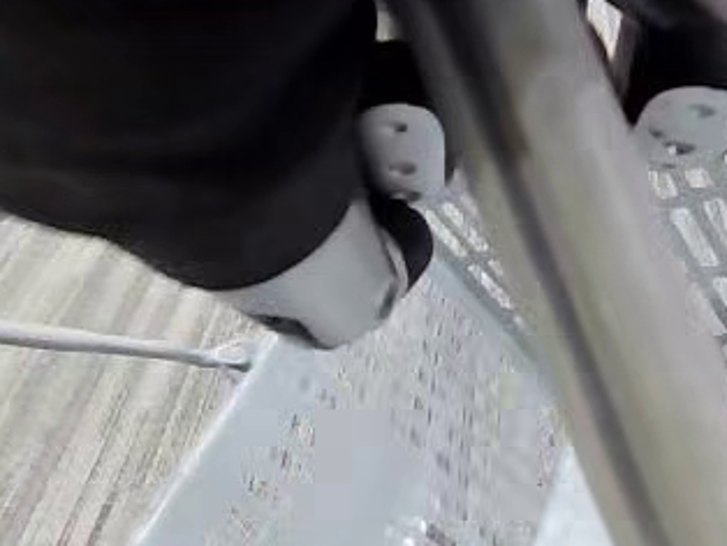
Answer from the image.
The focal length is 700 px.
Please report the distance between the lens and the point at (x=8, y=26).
2.2 inches

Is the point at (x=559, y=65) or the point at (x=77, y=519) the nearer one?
The point at (x=559, y=65)

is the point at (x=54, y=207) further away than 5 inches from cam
No

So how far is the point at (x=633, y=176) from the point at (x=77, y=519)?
32.0 inches

